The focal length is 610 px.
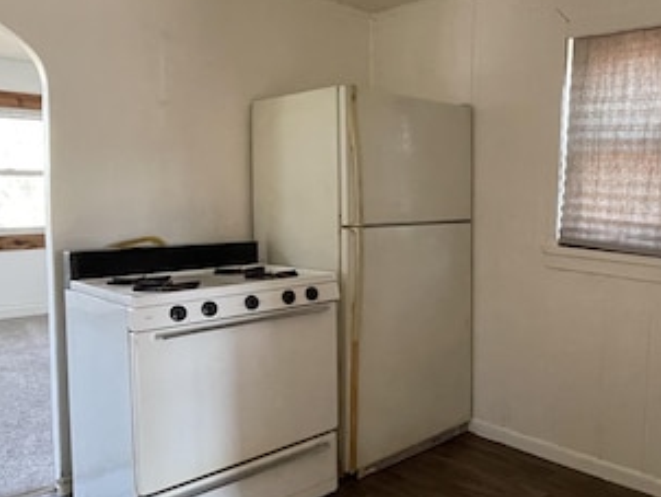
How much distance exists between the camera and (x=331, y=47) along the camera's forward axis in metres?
3.41

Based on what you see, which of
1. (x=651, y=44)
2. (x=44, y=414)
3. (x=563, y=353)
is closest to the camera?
(x=651, y=44)

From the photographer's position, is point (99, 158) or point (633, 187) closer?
point (633, 187)

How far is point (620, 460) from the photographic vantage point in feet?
8.05

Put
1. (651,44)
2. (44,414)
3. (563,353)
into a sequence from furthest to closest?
(44,414) > (563,353) > (651,44)

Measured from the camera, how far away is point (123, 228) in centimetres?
287

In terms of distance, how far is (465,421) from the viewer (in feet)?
10.3

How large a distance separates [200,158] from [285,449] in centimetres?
138

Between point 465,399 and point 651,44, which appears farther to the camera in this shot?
point 465,399

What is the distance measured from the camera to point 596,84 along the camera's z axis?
2443mm

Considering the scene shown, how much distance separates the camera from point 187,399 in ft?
7.35

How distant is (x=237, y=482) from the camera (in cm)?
237

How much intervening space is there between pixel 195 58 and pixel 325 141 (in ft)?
2.51

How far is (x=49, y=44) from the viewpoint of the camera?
2648 mm

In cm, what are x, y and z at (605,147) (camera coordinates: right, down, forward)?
(117, -43, 242)

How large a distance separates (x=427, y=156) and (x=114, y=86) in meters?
1.34

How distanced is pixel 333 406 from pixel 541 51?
1810mm

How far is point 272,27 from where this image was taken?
320 centimetres

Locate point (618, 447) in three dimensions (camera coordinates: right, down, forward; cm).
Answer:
(124, 86, 245)

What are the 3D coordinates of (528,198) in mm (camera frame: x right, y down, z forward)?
(939, -238, 2754)

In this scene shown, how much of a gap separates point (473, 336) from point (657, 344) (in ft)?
3.28

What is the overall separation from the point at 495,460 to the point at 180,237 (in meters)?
1.78
